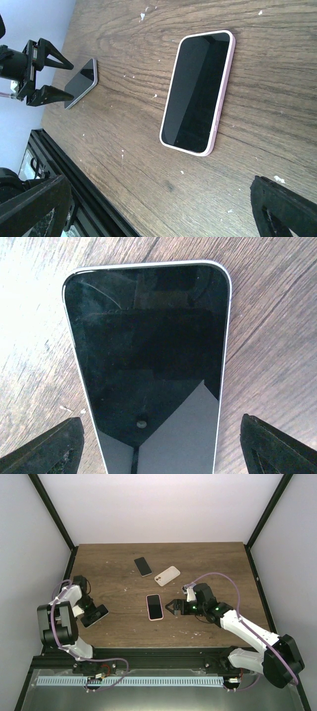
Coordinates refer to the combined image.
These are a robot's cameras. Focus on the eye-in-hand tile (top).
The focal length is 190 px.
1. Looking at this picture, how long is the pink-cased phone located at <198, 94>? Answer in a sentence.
That's around 6.0 inches.
